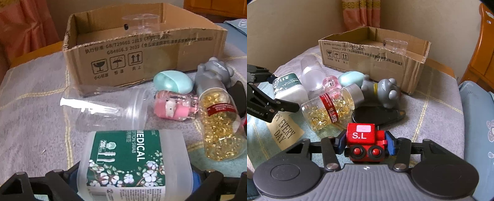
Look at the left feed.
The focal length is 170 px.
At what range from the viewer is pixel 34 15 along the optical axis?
1.627 feet

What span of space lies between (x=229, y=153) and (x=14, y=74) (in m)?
0.39

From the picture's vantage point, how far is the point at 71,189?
6.9cm

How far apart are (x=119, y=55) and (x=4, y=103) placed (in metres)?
0.20

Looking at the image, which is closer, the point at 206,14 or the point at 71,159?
the point at 71,159

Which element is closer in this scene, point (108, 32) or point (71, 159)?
point (71, 159)

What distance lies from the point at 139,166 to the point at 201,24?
0.29m

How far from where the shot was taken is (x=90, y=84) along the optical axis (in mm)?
211

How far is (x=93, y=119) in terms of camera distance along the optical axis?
0.571 feet

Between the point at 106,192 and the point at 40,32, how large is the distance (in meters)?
0.65

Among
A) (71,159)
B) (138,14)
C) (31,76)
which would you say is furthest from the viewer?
(138,14)

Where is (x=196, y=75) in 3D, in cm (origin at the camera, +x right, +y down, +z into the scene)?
(9.3, -3.3, 20.0)

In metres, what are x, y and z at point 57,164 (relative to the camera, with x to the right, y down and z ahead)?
(-0.069, 0.063, 0.154)

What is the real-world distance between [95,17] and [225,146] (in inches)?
14.75

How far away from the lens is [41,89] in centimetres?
24.5

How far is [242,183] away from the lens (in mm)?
62

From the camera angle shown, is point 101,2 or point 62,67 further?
point 101,2

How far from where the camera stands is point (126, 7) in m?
0.37

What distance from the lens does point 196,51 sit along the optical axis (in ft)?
0.73

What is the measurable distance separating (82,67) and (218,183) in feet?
0.58

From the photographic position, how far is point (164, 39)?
19.8 centimetres

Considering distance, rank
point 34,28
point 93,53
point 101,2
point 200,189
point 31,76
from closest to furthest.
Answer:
point 200,189 < point 93,53 < point 31,76 < point 34,28 < point 101,2

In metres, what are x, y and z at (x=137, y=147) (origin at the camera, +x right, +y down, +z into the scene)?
(0.008, 0.027, 0.096)
